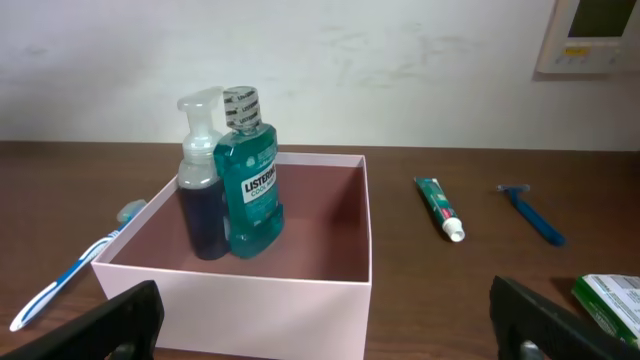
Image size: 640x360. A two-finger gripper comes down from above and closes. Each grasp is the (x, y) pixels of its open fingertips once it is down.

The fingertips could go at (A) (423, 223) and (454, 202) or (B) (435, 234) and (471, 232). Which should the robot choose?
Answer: A

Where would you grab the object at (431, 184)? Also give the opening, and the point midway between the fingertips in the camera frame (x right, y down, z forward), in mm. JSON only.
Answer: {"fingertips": [[417, 207], [455, 207]], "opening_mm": 51, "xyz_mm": [159, 38, 434]}

